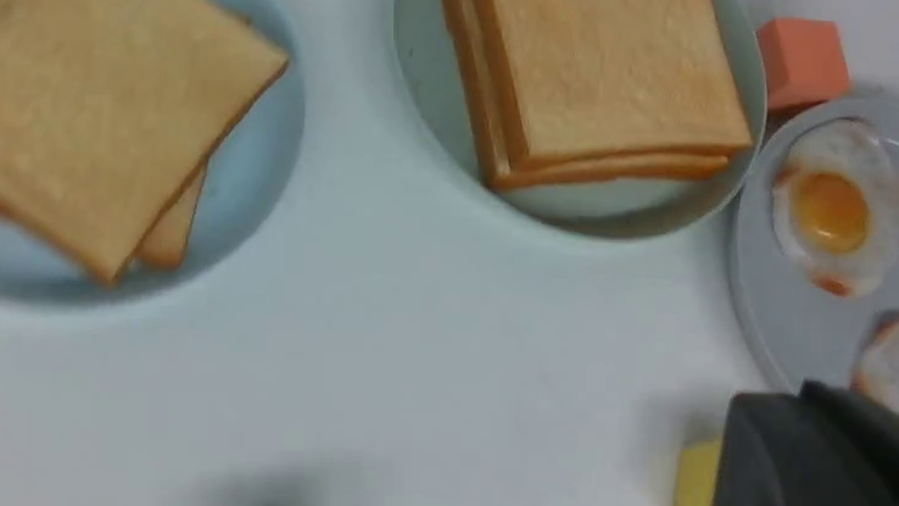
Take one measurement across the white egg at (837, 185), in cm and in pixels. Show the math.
Physical span ≈ 8.8 cm
Opposite edges: (835, 121), (841, 295)
Span in the image = √((841 − 835)² + (295 − 121)²) = 174 px
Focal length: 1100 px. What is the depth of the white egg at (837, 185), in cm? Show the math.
Depth = focal length × physical span ÷ span in the image = 1100 × 8.8 ÷ 174 = 55.6 cm
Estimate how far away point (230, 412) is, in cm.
41.8
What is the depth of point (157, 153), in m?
0.402
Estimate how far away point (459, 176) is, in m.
0.475
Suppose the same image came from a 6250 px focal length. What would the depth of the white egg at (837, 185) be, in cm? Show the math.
Depth = focal length × physical span ÷ span in the image = 6250 × 8.8 ÷ 174 = 316.1 cm
